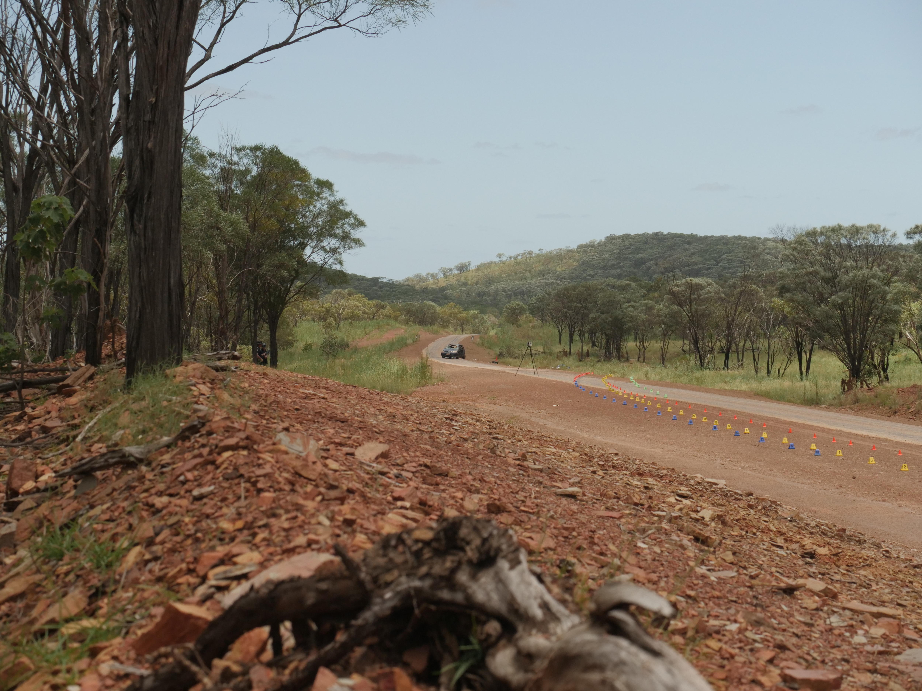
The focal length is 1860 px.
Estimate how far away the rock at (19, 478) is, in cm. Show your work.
Opposite edges: (19, 457), (10, 498)
True span ≈ 14.9 cm
Span in pixels = √((19 − 10)² + (498 − 457)²) = 42 px
Distance from the camera = focal length × true span / span in pixels = 1860 × 14.9 / 42 = 659.9 cm
